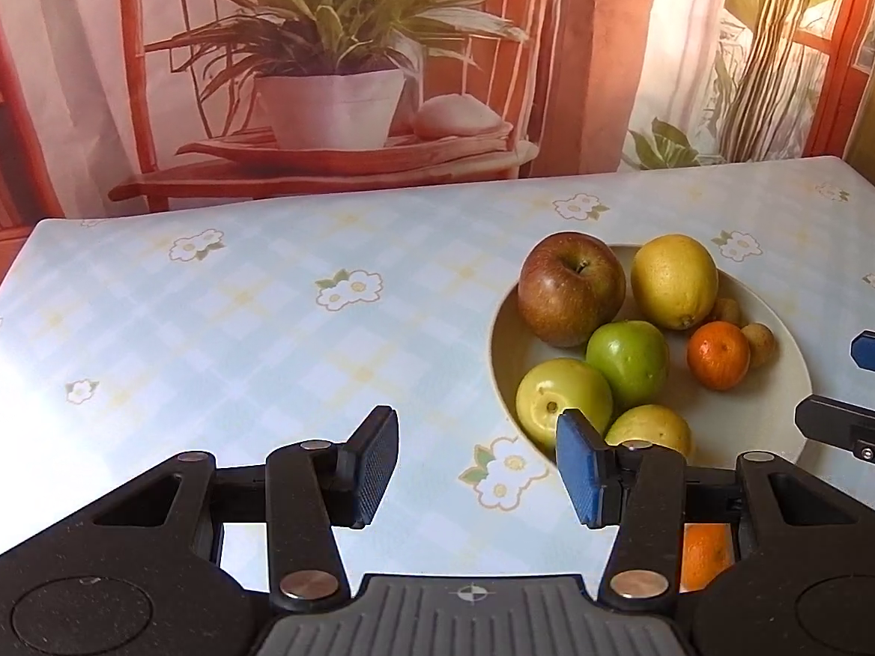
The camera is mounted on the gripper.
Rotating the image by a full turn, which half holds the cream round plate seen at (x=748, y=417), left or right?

right

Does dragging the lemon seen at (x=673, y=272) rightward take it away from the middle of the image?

yes

